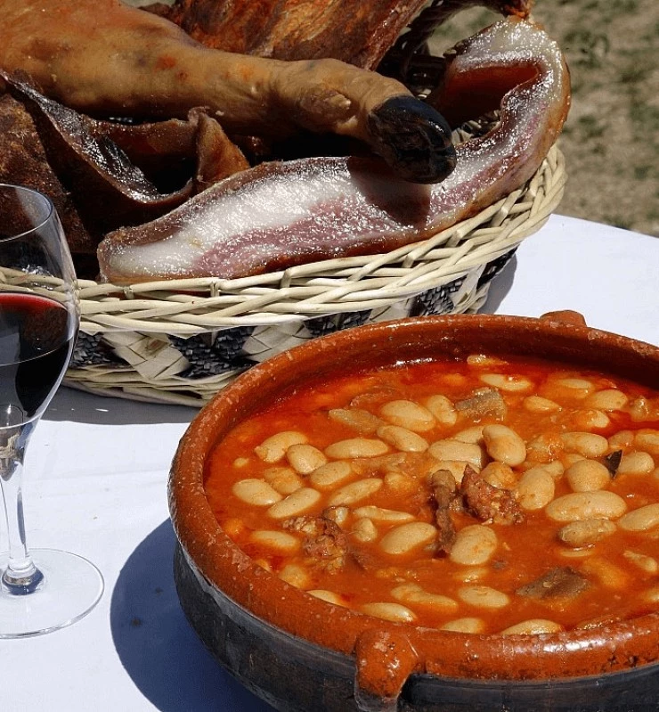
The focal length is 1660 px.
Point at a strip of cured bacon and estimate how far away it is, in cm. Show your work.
Pixel: (362, 188)
Endpoints: (113, 281), (569, 92)
Size in the image = √((569 - 113)² + (281 - 92)²) = 494 px
True size ≈ 34.6 cm
Distance from the camera = focal length · true size / size in the image = 1660 · 34.6 / 494 = 116.3 cm
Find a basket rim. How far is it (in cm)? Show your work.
Pixel: (328, 276)
Endpoints: (82, 330), (559, 201)
Size in the image = √((559 - 82)² + (330 - 201)²) = 494 px
True size ≈ 33.5 cm
Distance from the camera = focal length · true size / size in the image = 1660 · 33.5 / 494 = 112.6 cm
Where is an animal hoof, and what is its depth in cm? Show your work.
Pixel: (412, 139)
Endpoints: (379, 105), (447, 175)
Size in the image = √((447 - 379)² + (175 - 105)²) = 98 px
True size ≈ 6.6 cm
Distance from the camera = focal length · true size / size in the image = 1660 · 6.6 / 98 = 111.8 cm
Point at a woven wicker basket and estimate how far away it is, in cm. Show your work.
Pixel: (292, 303)
Endpoints: (68, 371), (559, 200)
Size in the image = √((559 - 68)² + (371 - 200)²) = 520 px
True size ≈ 35.7 cm
Distance from the camera = focal length · true size / size in the image = 1660 · 35.7 / 520 = 114.0 cm
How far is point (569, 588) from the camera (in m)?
0.86
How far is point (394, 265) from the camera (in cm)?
117.3
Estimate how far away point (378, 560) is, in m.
0.89
